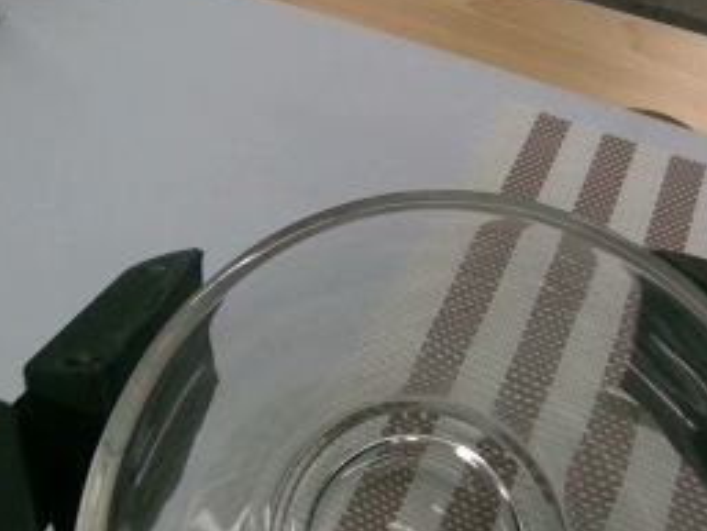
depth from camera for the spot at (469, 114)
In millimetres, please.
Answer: ~206 millimetres
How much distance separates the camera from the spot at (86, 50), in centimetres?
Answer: ~23.2 centimetres
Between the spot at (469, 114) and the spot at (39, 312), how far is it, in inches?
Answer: ~5.8 inches
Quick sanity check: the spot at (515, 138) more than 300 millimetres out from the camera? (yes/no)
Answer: no
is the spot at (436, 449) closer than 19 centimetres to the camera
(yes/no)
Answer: yes
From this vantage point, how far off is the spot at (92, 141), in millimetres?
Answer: ~206 millimetres
